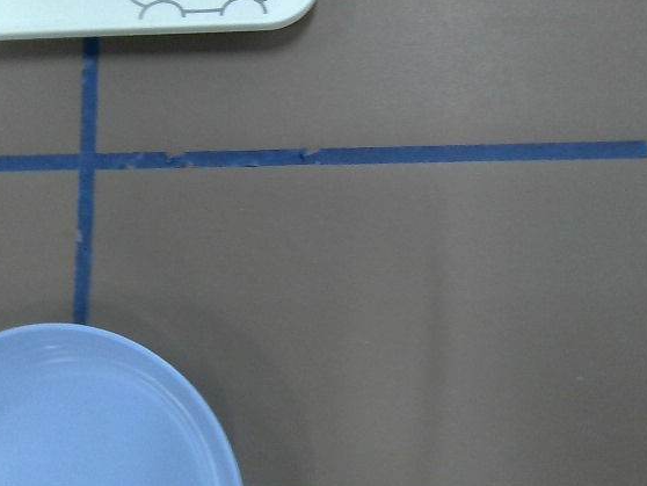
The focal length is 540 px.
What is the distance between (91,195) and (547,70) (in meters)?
0.272

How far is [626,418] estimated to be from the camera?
0.281 metres

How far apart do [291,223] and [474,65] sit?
138 millimetres

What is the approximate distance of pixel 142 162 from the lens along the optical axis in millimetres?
312

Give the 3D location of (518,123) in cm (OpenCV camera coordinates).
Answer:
(11.0, -6.7, 30.1)

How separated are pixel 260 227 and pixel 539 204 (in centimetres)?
15.6

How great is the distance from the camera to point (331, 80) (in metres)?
0.310

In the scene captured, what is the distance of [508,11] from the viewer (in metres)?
0.309

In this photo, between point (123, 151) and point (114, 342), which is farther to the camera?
point (123, 151)

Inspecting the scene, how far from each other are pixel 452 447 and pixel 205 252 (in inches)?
6.72

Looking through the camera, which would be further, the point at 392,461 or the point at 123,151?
the point at 123,151

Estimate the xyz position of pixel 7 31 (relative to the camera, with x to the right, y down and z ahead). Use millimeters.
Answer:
(-189, -126, 317)

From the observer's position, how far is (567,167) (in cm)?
29.7

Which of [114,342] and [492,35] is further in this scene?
[492,35]

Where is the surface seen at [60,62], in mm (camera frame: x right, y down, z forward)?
(-159, -110, 322)

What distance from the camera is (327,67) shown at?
31.1 centimetres

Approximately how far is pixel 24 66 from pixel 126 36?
0.214 feet

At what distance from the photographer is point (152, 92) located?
0.316 metres

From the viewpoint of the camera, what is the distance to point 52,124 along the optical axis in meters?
0.317

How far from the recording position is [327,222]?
0.302 metres

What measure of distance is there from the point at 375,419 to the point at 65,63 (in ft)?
0.905
